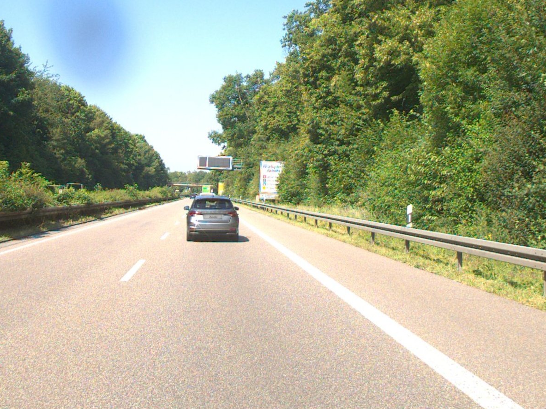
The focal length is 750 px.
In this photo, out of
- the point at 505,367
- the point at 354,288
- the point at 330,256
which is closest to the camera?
the point at 505,367

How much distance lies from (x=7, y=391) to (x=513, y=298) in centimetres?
843

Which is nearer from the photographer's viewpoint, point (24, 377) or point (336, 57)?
point (24, 377)

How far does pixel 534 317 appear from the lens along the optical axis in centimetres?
998

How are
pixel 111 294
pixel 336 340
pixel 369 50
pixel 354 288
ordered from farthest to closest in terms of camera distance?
pixel 369 50, pixel 354 288, pixel 111 294, pixel 336 340

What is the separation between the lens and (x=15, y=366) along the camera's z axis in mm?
6484

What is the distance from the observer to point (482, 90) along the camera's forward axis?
24099 millimetres

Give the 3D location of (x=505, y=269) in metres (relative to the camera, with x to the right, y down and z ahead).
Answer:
(4.80, 1.29, 15.78)

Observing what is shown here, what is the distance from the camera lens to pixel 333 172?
146ft

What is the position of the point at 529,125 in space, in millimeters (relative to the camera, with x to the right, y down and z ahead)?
(5719, -1692, 17023)

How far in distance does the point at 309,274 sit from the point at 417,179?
11.2 meters

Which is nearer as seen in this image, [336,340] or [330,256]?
[336,340]

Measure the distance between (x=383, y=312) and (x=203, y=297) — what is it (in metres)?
2.75

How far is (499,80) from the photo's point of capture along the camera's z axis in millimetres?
19647

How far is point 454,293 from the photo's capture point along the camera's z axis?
12.2 metres

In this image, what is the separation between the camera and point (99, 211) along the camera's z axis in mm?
47854

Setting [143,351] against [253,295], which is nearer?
[143,351]

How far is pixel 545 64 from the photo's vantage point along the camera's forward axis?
15.8 m

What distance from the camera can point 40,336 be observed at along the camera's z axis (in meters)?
7.88

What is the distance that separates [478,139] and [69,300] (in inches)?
562

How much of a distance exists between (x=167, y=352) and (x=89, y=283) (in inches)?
224

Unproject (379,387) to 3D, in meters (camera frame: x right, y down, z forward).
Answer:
(0.85, 1.41, 6.09)

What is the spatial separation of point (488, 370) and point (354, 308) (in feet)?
12.0
